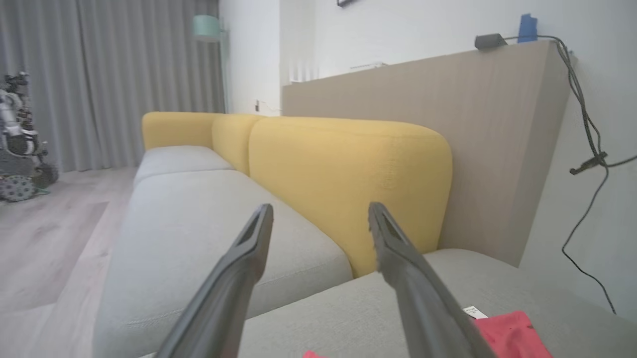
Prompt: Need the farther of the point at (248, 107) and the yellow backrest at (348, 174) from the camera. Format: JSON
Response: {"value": "point at (248, 107)"}

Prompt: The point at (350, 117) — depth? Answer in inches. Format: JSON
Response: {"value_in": 45.1}

